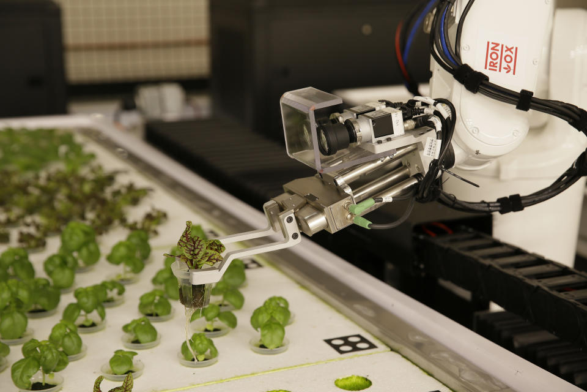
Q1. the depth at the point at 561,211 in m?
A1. around 1.86 metres

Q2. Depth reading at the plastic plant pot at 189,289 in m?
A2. around 1.37 metres

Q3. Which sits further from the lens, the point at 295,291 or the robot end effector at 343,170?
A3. the point at 295,291

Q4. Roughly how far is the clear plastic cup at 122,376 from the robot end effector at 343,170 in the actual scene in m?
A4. around 0.38 metres

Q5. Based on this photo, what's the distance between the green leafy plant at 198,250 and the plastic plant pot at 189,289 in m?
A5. around 0.05 metres

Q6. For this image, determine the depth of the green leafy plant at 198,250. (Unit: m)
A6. around 1.36 metres

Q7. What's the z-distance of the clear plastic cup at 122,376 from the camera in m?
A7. around 1.42 metres

